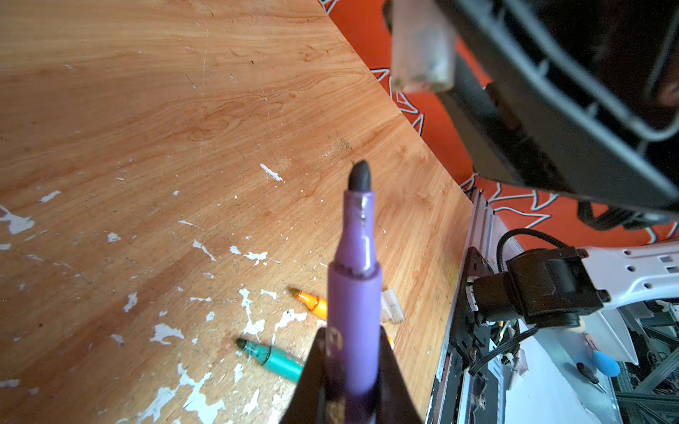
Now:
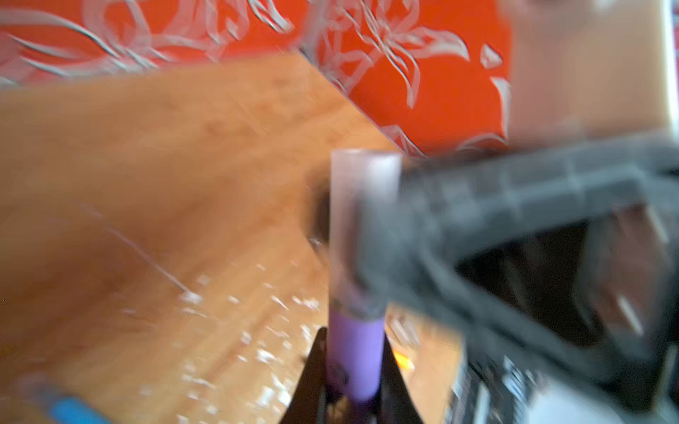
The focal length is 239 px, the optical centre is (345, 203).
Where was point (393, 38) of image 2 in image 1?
out of view
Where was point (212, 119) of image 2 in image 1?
out of view
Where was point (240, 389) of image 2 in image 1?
[117, 394]
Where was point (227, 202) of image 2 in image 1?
[139, 91]
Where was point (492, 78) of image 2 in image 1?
hidden
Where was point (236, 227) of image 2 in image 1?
[152, 131]
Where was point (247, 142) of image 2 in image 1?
[189, 21]
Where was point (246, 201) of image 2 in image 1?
[176, 98]
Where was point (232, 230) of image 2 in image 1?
[142, 134]
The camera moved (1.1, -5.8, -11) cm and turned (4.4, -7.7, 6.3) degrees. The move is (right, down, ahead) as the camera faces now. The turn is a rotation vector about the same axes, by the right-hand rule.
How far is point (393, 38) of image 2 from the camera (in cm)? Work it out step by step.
Same point in image 1: out of view, so can't triangulate
Estimated depth ≈ 59.9 cm
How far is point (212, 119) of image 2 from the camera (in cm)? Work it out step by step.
Same point in image 1: out of view, so can't triangulate
Estimated depth ≈ 42.7 cm
